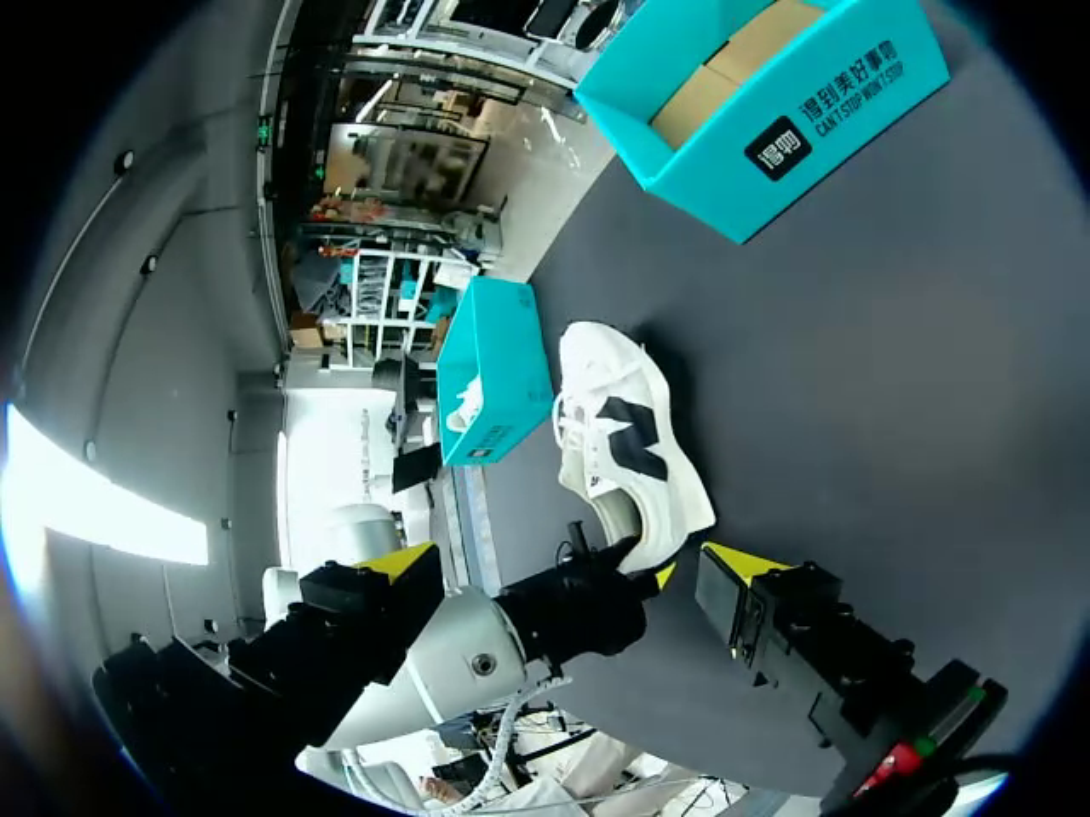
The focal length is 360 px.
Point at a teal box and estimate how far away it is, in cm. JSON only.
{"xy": [494, 344], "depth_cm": 63.5}
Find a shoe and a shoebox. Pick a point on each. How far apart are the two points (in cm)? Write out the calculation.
Shoe: pixel (610, 409), depth ~ 34.5 cm
Shoebox: pixel (702, 143), depth ~ 20.0 cm
Offset across the image ~ 21.0 cm
Depth offset = 34.5 - 20.0 = 14.5 cm
Distance = sqrt(offset across the image**2 + depth offset**2) = sqrt(21.0**2 + 14.5**2) = 25.5 cm
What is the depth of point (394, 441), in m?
4.36
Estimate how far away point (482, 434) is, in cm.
70.7
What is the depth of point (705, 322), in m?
0.37
